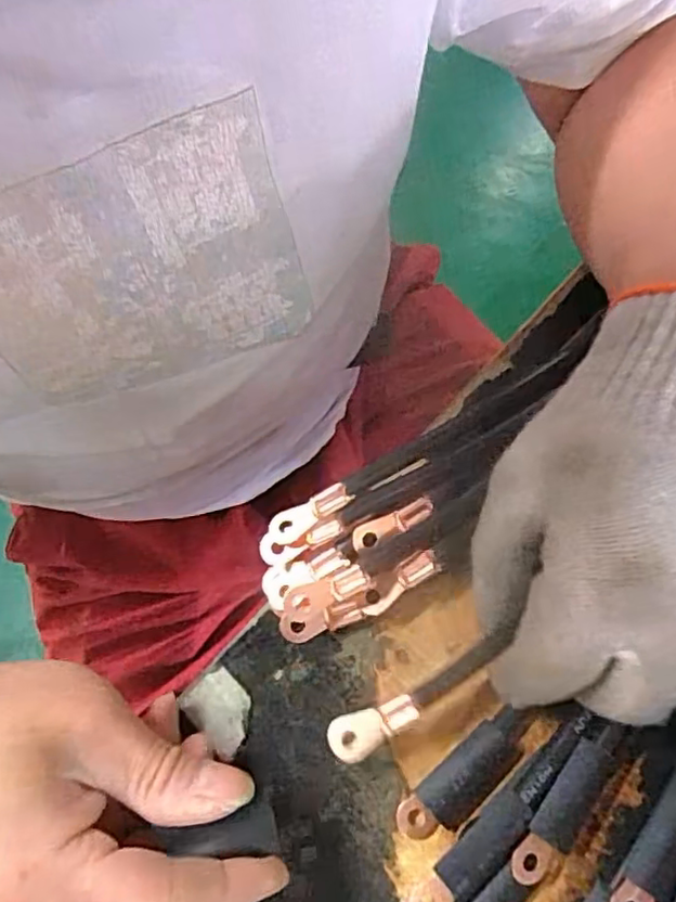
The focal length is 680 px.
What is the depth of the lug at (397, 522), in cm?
28.7
